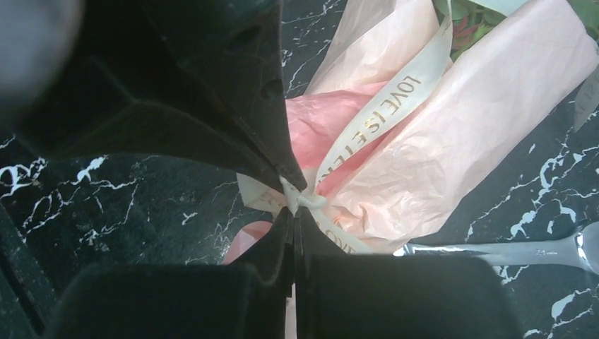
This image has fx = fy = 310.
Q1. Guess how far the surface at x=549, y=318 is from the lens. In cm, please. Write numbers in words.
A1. Twenty-five centimetres.

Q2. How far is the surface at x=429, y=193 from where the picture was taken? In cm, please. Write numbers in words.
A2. Nineteen centimetres.

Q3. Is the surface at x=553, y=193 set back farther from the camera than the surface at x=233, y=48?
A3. Yes.

